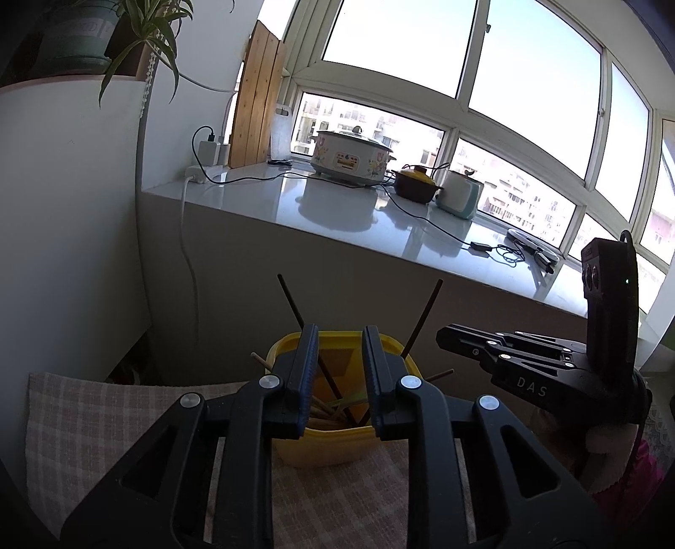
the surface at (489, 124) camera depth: 850 millimetres
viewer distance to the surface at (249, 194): 452 millimetres
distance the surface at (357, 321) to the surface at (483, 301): 210 millimetres
